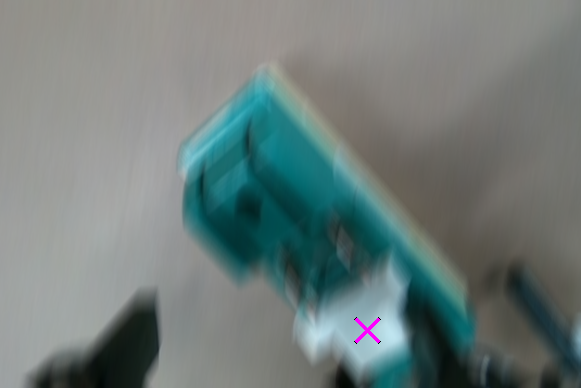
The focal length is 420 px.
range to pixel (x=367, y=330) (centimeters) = 13
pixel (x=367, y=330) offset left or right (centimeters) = right 3
